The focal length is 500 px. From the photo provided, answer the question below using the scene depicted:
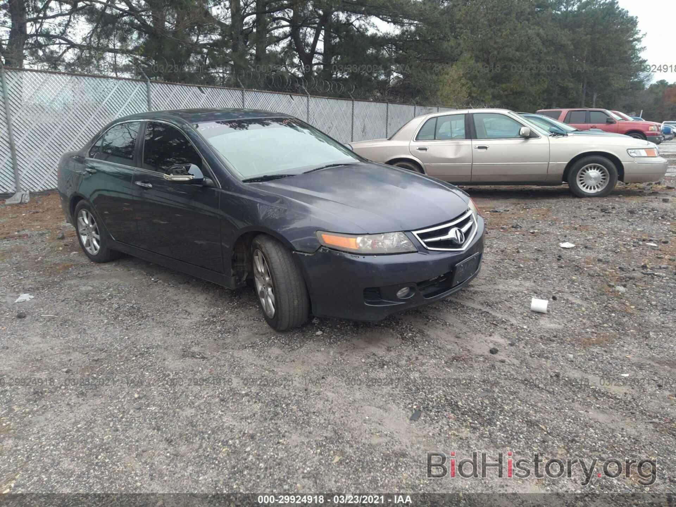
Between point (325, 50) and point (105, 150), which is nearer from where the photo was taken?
point (105, 150)

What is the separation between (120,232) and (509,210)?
5.70m

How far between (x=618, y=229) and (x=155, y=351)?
18.5ft

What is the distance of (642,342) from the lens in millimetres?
3424

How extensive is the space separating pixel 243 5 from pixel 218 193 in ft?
58.0

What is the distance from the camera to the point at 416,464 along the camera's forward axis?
2.33m

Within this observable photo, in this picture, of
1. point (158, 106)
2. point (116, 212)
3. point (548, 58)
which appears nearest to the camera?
point (116, 212)

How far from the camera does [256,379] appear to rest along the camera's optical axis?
3070 millimetres

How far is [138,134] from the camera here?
15.5 ft

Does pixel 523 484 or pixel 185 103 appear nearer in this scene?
pixel 523 484

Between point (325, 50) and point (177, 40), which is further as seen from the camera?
point (325, 50)

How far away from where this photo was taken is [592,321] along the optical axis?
3760mm

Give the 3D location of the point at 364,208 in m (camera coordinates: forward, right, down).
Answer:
(3.40, 0.18, -0.30)

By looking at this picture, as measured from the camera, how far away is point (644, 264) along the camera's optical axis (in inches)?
195

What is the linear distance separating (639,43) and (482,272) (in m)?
64.5

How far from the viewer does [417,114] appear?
72.2ft

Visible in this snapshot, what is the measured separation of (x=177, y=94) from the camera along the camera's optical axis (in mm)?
11672

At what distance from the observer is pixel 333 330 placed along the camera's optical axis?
371 cm

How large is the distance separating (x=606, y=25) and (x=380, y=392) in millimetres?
59107

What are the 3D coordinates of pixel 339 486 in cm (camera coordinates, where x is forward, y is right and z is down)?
(220, 1, 102)

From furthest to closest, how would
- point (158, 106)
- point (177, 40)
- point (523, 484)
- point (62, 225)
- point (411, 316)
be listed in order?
point (177, 40) > point (158, 106) > point (62, 225) > point (411, 316) > point (523, 484)

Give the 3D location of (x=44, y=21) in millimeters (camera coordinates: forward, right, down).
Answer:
(14781, -8649, -6851)

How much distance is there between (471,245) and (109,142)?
380 cm
